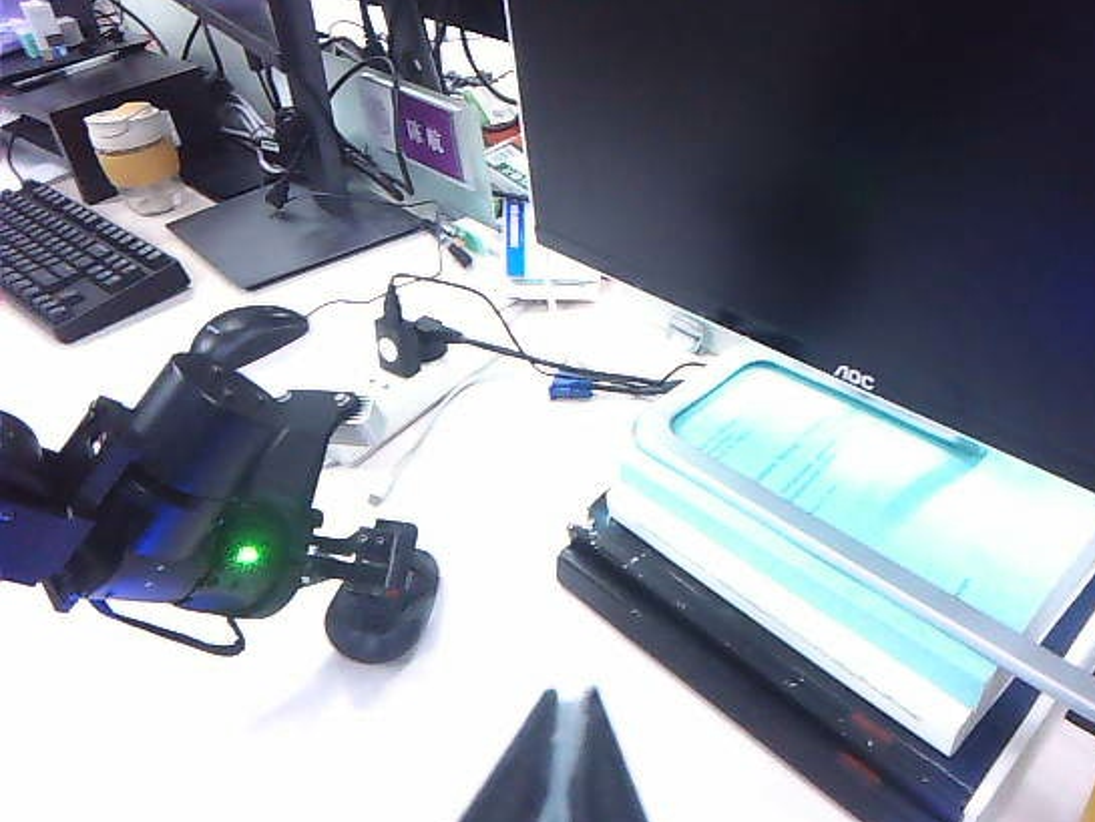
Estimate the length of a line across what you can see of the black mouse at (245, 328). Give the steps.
Actual size ≈ 5.5 cm
Endpoints: (237, 308), (259, 358)
Size in pixels = sqrt((259 - 237)^2 + (358 - 308)^2) = 55 px
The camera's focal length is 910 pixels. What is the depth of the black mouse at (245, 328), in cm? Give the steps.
Depth = focal length * actual size / size in pixels = 910 * 5.5 / 55 = 91.0 cm
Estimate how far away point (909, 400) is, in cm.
47.1
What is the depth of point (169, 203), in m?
1.178
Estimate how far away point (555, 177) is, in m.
0.601
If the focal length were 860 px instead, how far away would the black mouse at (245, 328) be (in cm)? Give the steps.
Depth = focal length * actual size / size in pixels = 860 * 5.5 / 55 = 86.0 cm
